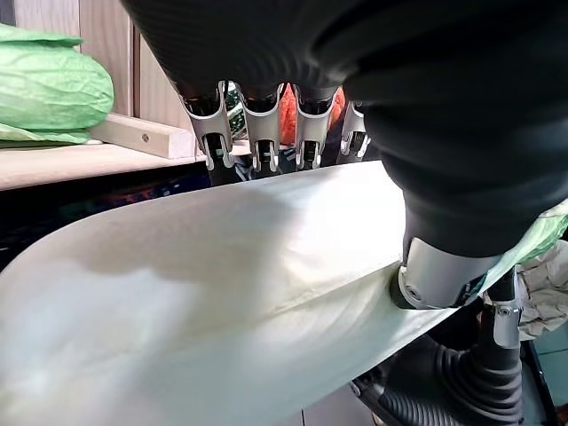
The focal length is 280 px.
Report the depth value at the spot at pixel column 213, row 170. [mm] 148 mm.
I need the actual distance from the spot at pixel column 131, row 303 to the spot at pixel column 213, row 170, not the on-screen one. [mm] 82 mm.
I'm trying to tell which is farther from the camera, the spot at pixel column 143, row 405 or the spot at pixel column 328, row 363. The spot at pixel column 328, row 363.
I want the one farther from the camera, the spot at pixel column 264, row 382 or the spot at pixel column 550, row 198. The spot at pixel column 264, row 382.
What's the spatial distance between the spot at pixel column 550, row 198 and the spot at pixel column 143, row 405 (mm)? 107 mm.
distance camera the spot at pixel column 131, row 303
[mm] 86 mm.
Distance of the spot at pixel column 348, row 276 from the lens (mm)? 97 mm.
